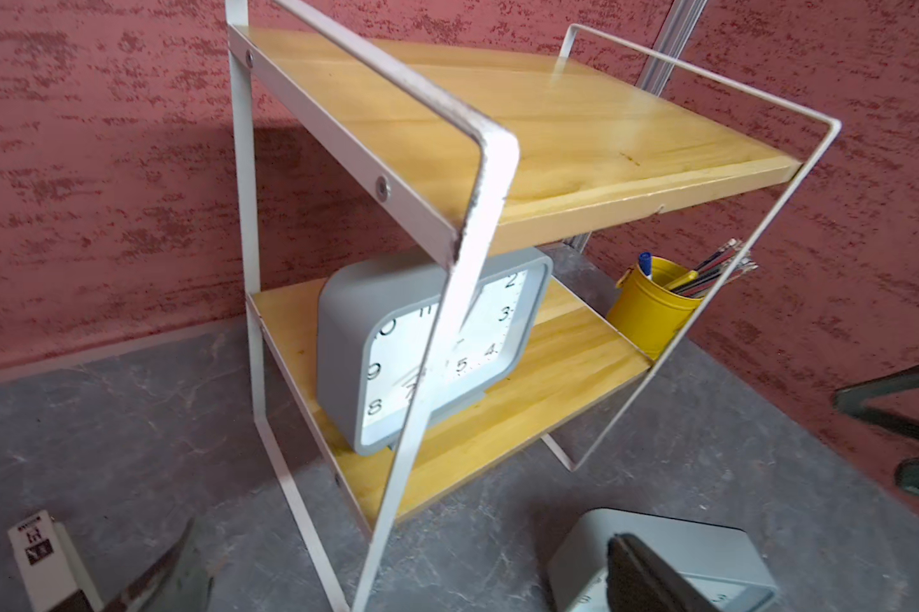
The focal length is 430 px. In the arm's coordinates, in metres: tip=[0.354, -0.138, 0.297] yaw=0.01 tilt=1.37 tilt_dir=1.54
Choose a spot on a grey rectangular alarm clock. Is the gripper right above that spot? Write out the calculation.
Grey rectangular alarm clock: at (713, 555)
Where the gripper would land: below the image
Gap right in the image ≈ 0.273 m
Gap up in the image ≈ 0.103 m
Image right, in the arm's axes = (cos(yaw), sin(yaw)) = (cos(0.01), sin(0.01)) = (1.000, 0.010)
Image up, in the arm's axes = (-sin(yaw), cos(yaw)) = (-0.010, 1.000)
Move = gap right × image right + gap up × image up = 0.273 × (1.000, 0.010) + 0.103 × (-0.010, 1.000) = (0.272, 0.106) m
Target = tip + move = (0.354, -0.138) + (0.272, 0.106) = (0.626, -0.032) m
Distance to move = √(0.272² + 0.106²) = 0.292 m
Lined up (within 0.02 m)? 0.292 ≥ 0.02, so no
